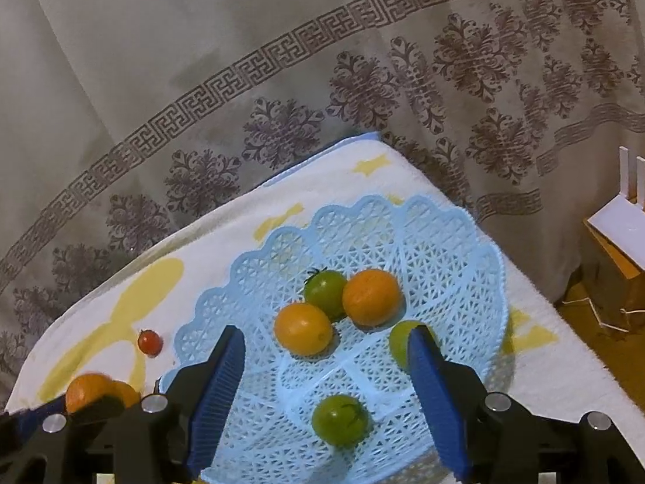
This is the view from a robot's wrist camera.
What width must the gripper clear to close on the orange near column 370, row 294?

Looks like 3.8 centimetres.

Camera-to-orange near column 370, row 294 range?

Roughly 22.5 centimetres from the viewpoint.

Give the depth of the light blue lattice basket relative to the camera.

About 21.5 centimetres from the camera.

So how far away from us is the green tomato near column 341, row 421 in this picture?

16.8 centimetres from the camera.

